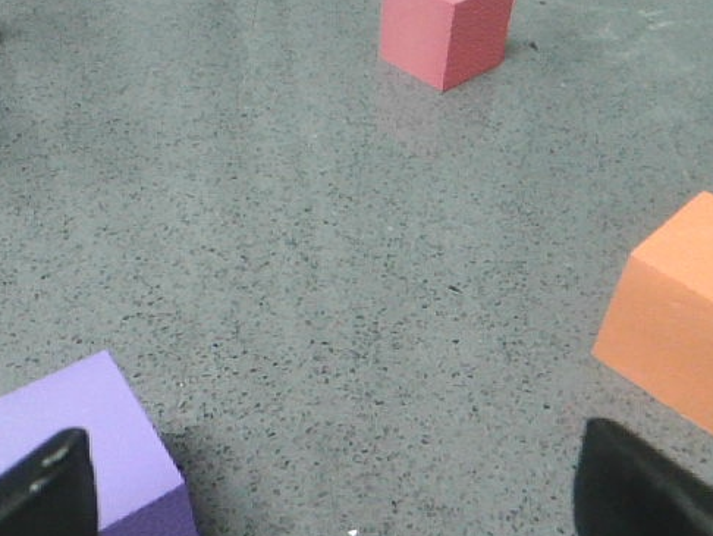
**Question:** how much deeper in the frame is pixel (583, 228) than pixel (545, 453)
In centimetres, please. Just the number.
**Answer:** 10

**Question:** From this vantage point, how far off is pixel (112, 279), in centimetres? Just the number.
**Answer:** 35

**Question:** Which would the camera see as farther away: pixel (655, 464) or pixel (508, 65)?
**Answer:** pixel (508, 65)

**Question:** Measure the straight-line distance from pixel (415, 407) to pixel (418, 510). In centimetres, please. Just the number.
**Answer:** 5

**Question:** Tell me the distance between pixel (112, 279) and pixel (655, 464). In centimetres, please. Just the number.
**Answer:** 30

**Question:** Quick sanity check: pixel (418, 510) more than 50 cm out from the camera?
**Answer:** No

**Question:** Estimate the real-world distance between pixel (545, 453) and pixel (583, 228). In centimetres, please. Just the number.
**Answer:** 15

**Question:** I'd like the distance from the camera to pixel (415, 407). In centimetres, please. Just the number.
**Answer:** 30

